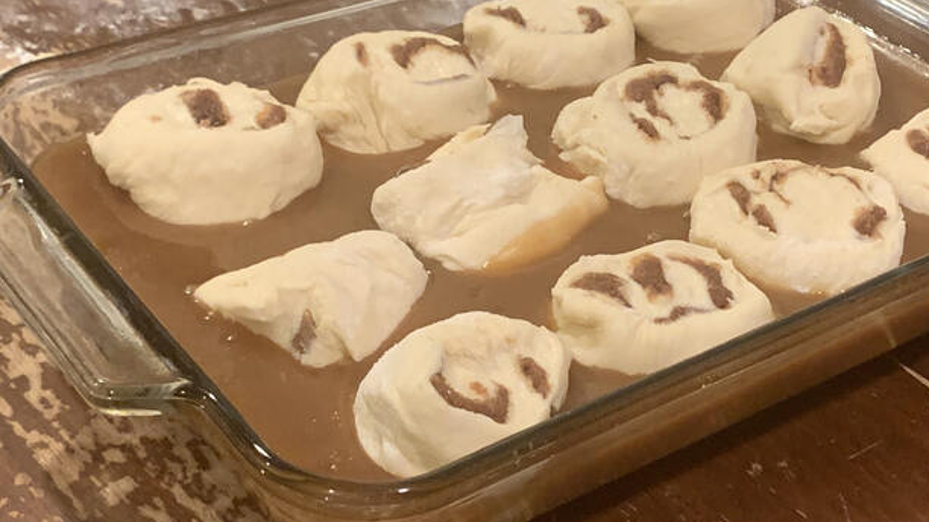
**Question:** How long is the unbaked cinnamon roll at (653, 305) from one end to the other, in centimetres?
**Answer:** about 6 cm

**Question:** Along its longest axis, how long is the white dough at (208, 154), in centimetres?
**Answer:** about 7 cm

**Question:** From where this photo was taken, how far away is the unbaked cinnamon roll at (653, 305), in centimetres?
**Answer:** about 50 cm

